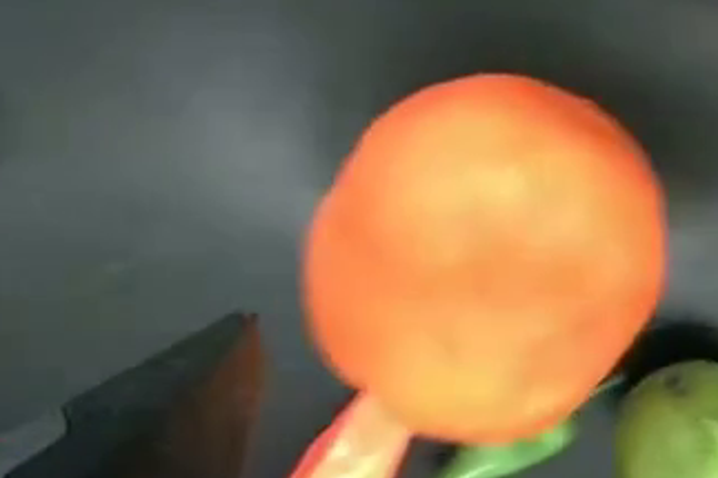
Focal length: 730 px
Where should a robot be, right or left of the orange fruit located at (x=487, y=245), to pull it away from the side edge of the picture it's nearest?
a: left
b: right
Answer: a: left
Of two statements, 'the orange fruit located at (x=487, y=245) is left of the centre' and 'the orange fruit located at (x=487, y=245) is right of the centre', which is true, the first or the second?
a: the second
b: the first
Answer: a: the second
